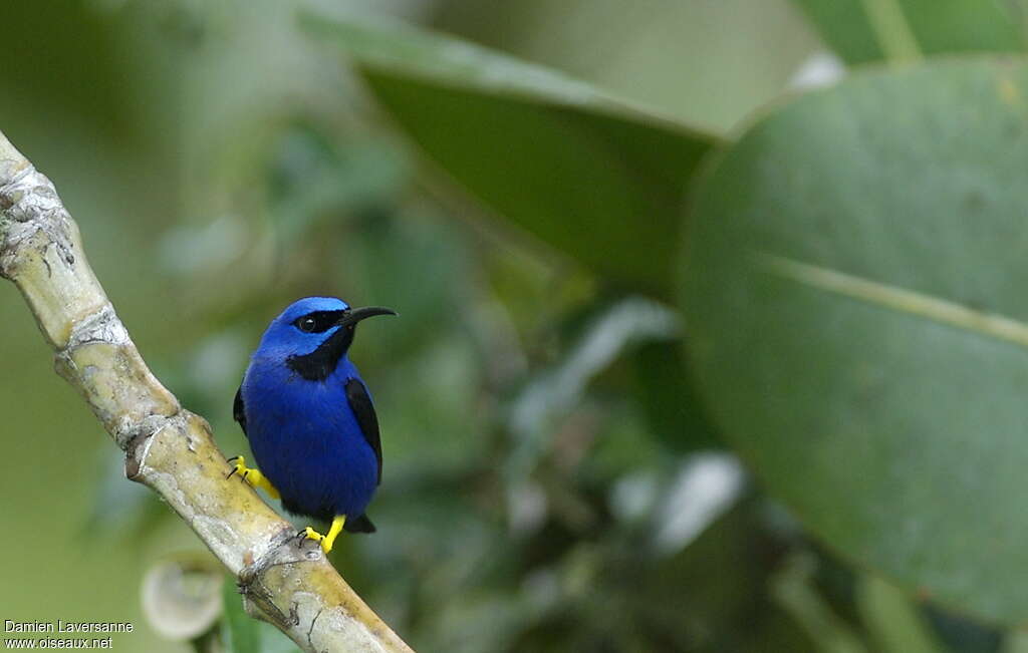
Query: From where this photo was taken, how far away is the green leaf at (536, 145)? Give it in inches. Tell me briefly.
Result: The green leaf at (536, 145) appears at a camera distance of 24.9 in.
